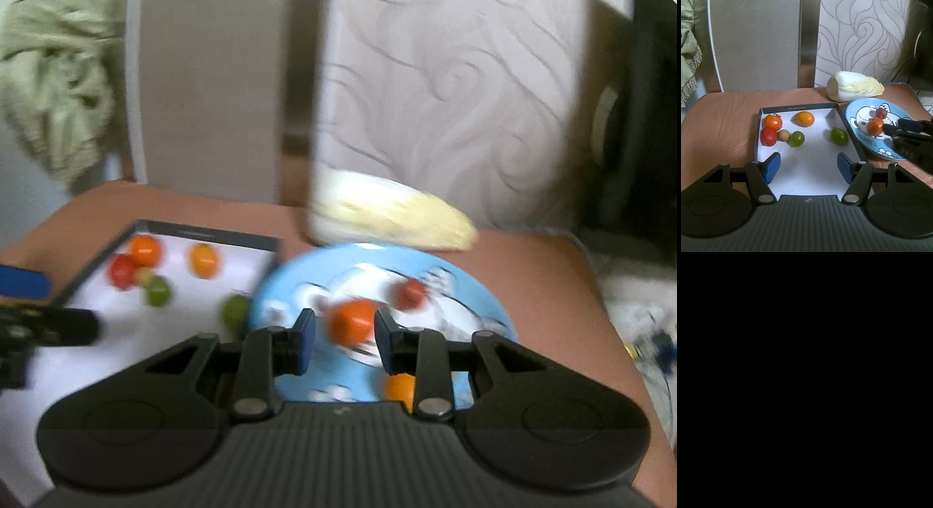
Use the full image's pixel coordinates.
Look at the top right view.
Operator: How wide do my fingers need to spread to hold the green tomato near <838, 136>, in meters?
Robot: Best guess: 0.036 meters.
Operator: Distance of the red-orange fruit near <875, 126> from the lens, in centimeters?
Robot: I'd estimate 27.8 centimeters.
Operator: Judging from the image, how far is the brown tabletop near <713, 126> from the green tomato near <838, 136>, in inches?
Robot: Straight line: 11.3 inches.
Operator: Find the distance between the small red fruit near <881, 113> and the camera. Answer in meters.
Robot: Roughly 0.324 meters.
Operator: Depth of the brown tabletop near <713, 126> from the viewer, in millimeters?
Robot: Maybe 292 millimeters.
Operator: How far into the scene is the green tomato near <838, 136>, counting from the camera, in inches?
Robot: Around 10.4 inches.
